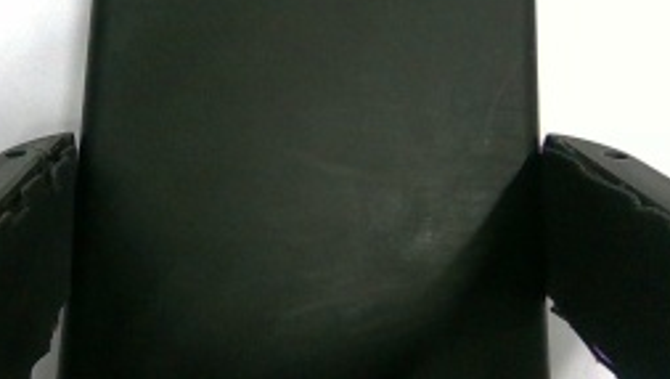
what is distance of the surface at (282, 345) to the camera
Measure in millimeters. That's 83 millimeters.
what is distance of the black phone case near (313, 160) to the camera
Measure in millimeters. That's 85 millimeters.
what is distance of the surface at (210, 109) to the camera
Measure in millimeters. That's 83 millimeters.
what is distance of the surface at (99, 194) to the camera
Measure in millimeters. That's 82 millimeters.
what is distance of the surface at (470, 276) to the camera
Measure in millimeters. That's 89 millimeters.
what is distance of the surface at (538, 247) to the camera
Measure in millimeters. That's 93 millimeters.
